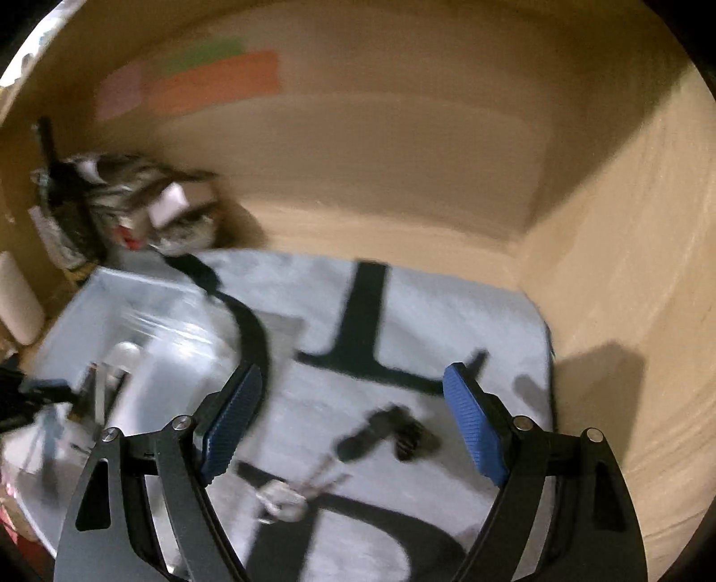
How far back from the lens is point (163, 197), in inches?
11.0
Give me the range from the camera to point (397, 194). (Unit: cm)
31.3
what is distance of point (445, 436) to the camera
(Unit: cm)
18.3
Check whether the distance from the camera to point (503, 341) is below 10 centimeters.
no
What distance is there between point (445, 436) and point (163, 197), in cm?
40.5
